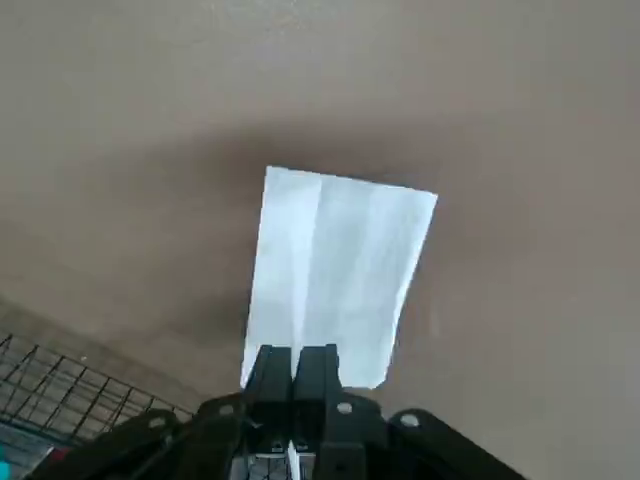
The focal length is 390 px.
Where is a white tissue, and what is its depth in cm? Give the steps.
Position in the image: (334, 270)
Edges: (253, 276), (406, 295)
Size in pixels = sqrt((406 - 253)^2 + (295 - 276)^2) = 154 px
Real size ≈ 8.6 cm
Distance from the camera = focal length * real size / size in pixels = 390 * 8.6 / 154 = 21.8 cm
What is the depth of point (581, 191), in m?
0.202
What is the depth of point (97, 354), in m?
0.221
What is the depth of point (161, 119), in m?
0.176
